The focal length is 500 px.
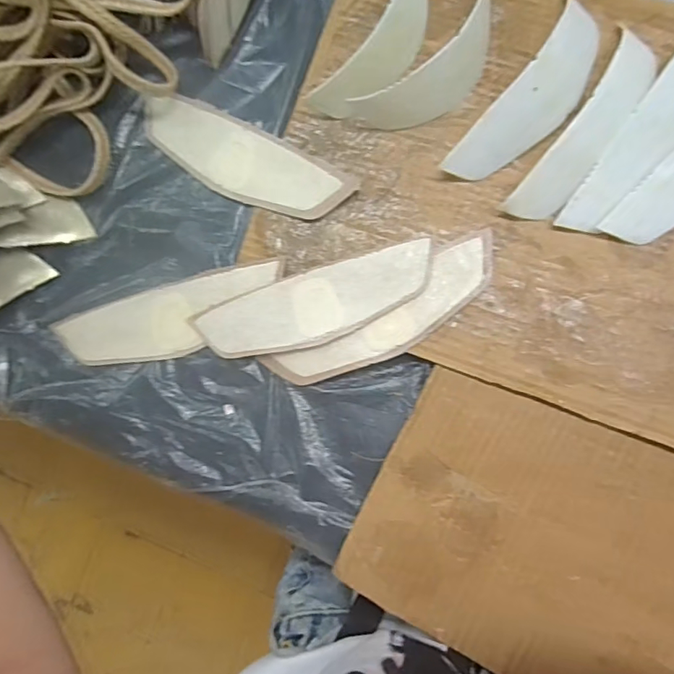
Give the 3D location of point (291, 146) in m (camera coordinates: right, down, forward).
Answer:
(-0.033, -0.137, 0.360)

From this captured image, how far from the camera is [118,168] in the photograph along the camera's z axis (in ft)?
1.251

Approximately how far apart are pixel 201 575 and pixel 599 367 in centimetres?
105.2

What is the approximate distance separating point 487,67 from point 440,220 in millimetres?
116

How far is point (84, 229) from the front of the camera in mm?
377

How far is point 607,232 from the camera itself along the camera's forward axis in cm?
32.9

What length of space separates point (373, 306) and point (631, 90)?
0.712 feet

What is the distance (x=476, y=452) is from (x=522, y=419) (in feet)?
0.123

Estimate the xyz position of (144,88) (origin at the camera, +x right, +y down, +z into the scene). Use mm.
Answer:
(-136, -175, 353)

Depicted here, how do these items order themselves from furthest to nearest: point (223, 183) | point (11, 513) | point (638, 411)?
point (11, 513) > point (223, 183) > point (638, 411)

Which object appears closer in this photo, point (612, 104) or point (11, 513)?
point (612, 104)

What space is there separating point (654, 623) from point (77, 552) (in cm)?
116.8

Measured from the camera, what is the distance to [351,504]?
34.5 centimetres

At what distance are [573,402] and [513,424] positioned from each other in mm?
41

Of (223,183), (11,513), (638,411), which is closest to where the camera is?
(638,411)

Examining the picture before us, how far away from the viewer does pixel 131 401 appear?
0.364 m

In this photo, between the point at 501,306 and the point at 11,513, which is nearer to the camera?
the point at 501,306

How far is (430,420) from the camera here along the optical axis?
1.108 feet

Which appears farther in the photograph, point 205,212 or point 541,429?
point 205,212

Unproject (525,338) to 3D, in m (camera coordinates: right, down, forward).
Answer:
(0.125, 0.001, 0.332)

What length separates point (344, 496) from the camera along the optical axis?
34.6 centimetres

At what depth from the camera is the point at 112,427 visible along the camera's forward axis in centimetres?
36.6

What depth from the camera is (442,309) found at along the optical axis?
1.113ft
